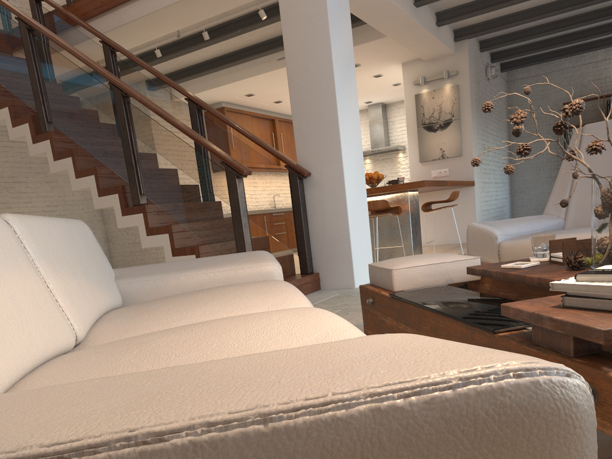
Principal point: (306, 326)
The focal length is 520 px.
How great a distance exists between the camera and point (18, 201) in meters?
7.95

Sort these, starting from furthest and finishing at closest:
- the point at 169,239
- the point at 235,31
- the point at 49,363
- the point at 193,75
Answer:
the point at 193,75 > the point at 235,31 > the point at 169,239 > the point at 49,363

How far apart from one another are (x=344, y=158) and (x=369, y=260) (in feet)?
3.15

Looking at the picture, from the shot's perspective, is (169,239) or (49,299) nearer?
(49,299)

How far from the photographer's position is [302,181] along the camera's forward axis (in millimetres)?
4618

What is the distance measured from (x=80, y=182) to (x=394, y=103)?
8.08 meters

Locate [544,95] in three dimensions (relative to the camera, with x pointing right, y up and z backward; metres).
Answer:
(4.59, 4.45, -10.02)

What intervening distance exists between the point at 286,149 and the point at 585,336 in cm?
1055

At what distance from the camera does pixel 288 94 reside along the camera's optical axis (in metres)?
9.12

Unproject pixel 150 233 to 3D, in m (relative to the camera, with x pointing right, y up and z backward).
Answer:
(-1.29, 0.77, -4.34)

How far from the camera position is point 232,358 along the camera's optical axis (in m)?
0.64

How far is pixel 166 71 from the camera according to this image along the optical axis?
25.5 feet

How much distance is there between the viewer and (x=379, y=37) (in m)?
6.75

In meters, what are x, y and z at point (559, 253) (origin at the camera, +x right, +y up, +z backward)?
(0.91, 0.26, -1.87)

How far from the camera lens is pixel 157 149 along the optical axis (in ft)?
13.6

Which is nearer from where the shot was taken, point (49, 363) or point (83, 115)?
point (49, 363)

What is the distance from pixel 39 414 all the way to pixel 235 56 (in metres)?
7.92

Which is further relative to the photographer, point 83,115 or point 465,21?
point 465,21

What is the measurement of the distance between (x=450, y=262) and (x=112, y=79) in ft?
11.1

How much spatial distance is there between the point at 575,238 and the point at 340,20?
3.43 m

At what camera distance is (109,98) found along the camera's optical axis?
428 centimetres

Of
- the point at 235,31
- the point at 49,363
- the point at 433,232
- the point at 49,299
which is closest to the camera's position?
the point at 49,363

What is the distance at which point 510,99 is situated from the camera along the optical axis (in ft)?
33.9
